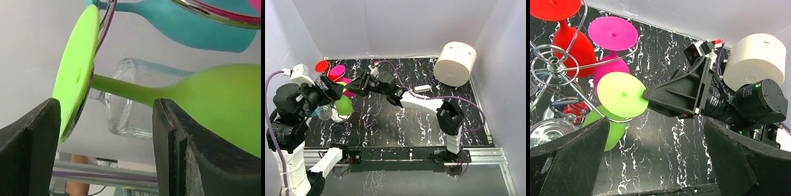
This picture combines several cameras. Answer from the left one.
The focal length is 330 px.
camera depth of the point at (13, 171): 8 centimeters
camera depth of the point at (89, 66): 15 centimeters
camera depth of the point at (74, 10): 51 centimeters
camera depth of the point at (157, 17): 33 centimeters
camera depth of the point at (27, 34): 54 centimeters
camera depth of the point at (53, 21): 52 centimeters
